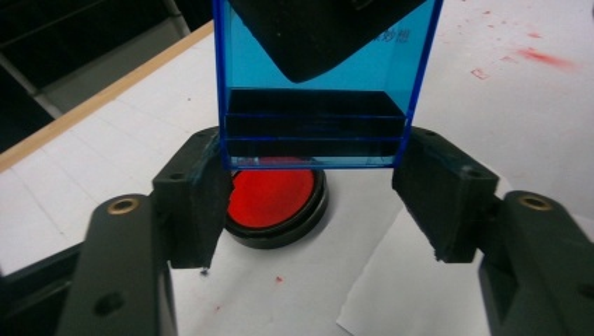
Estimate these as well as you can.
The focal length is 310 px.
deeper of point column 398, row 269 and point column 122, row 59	point column 122, row 59
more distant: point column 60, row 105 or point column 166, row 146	point column 60, row 105
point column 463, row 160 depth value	3.1 inches
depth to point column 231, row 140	3.4 inches
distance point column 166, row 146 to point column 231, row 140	7.9 inches
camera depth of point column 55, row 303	2.4 inches
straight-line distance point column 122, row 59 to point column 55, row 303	67.3 inches
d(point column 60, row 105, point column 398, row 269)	65.1 inches
